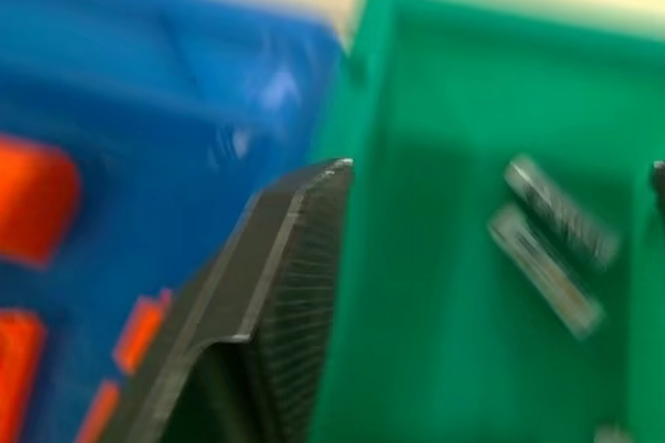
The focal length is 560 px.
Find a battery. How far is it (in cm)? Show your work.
Pixel: (581, 232)
Edges: (506, 166), (612, 260)
Apparent size = √((612 − 506)² + (260 − 166)²) = 142 px
Physical size ≈ 5.1 cm
Depth = focal length × physical size ÷ apparent size = 560 × 5.1 ÷ 142 = 20.1 cm
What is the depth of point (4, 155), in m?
0.176
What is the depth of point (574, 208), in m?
0.207
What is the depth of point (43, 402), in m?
0.170
